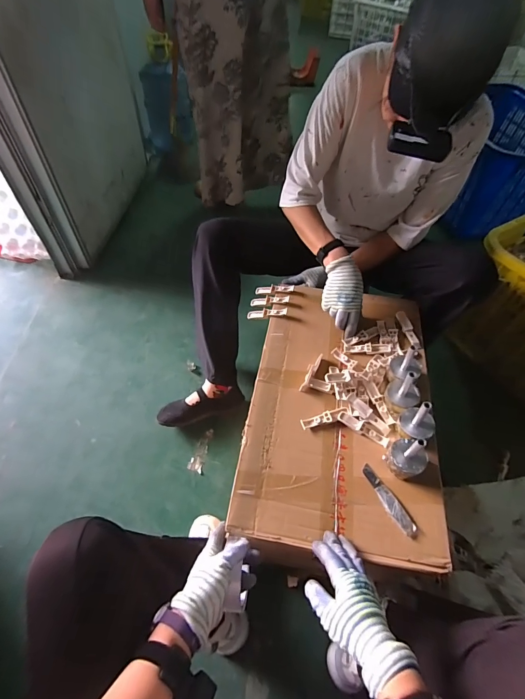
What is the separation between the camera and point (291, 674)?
27.47 inches

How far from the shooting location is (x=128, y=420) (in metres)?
1.032

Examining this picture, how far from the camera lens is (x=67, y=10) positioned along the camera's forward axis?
1036 mm

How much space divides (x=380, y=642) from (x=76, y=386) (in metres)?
0.986

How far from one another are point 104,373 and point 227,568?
2.642 ft

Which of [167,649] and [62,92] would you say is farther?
[62,92]

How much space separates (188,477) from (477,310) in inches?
38.32

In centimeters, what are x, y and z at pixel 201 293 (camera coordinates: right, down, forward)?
(-16.6, -15.3, 94.6)

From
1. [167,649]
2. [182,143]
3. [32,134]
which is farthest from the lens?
[182,143]

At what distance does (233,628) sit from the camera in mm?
687

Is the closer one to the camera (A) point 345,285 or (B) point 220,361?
(A) point 345,285

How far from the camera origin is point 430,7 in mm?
512

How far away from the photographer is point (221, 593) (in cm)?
45.9

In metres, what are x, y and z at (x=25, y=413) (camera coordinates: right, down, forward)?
(-0.685, 0.186, 1.004)

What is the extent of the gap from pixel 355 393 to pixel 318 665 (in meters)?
0.556

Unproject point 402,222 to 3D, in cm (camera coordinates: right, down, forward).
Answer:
(37.5, -33.9, 93.0)

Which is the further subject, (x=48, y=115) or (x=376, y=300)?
(x=48, y=115)

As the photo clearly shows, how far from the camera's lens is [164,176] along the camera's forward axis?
6.404 ft

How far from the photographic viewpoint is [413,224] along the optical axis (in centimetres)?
91.2

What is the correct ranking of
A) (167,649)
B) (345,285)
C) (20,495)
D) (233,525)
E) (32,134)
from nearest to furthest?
1. (167,649)
2. (233,525)
3. (345,285)
4. (20,495)
5. (32,134)

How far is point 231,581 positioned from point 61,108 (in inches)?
53.06

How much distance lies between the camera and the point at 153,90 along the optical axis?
1881 mm

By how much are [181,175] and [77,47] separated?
0.849m
